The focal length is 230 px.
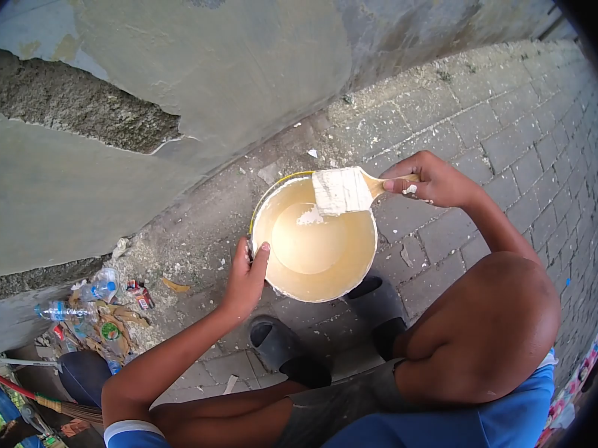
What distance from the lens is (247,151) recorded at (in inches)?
20.63

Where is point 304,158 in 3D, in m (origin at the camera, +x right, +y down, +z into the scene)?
(0.015, -0.153, 0.526)

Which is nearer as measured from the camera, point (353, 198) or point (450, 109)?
point (353, 198)

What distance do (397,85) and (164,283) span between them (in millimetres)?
862

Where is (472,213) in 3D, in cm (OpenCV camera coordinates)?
(24.7, -1.5, 25.7)

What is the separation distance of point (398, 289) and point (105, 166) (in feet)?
2.125

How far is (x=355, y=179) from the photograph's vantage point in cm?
32.7

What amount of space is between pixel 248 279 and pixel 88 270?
24.89 inches

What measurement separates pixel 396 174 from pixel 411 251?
11.24 inches

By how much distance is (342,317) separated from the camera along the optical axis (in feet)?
1.784

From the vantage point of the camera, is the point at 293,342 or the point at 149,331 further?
the point at 149,331

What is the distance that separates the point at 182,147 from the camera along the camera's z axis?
0.341 meters

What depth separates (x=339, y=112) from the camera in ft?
1.655

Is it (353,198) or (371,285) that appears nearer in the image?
(353,198)

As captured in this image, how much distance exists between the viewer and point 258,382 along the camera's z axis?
1.871ft

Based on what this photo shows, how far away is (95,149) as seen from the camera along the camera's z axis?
0.660 ft

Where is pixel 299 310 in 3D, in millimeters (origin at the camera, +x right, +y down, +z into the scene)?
(3, 219, 556)

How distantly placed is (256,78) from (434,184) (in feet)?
0.969

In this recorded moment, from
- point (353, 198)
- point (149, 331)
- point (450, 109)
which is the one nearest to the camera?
point (353, 198)

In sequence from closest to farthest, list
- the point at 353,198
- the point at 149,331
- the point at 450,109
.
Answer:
the point at 353,198, the point at 450,109, the point at 149,331

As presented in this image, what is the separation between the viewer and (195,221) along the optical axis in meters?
0.567

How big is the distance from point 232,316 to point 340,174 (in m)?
0.264

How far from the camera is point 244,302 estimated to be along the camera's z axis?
32.3cm
